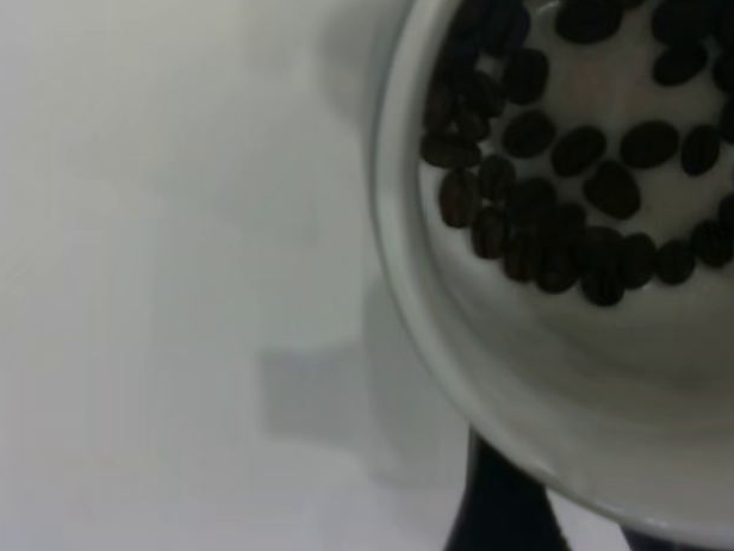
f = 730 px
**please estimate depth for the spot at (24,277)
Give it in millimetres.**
211

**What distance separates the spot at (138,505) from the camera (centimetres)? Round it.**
22

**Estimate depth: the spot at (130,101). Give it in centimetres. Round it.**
19

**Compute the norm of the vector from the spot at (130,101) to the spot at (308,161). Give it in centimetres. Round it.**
5

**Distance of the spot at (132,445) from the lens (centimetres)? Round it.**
22

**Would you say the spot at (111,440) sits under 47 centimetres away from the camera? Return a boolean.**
True

